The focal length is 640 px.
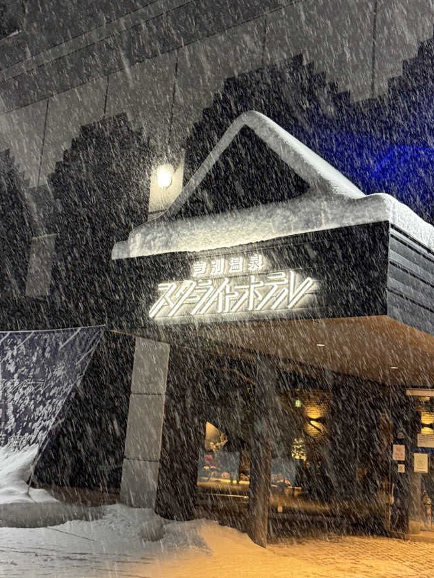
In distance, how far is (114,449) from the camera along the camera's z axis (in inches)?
470

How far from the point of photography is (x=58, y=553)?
8654 millimetres

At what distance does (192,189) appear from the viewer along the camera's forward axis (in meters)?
8.94

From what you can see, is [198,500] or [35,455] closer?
[35,455]

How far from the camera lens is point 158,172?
41.8 ft

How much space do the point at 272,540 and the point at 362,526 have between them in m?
2.50

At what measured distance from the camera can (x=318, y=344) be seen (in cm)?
905

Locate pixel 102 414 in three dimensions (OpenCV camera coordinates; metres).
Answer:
(-2.26, 2.48, 12.44)

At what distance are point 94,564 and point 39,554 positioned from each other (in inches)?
33.4

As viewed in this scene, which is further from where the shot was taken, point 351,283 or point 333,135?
point 333,135

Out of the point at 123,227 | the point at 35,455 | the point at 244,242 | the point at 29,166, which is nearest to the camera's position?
the point at 244,242

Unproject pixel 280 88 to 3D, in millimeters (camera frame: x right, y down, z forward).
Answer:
(1177, -3708, 11851)

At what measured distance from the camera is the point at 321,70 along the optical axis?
11666mm

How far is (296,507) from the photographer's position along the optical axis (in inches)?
572

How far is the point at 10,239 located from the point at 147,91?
15.3 feet

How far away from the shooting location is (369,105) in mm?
11046

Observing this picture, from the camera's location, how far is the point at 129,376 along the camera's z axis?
12.1 m

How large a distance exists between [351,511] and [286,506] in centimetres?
235

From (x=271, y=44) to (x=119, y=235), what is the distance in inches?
187

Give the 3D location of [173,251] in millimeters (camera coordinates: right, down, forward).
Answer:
(-575, -494, 8345)

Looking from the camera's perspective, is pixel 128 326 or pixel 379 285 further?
pixel 128 326

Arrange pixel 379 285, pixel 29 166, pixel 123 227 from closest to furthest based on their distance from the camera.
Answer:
pixel 379 285, pixel 123 227, pixel 29 166

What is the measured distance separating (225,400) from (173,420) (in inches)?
223
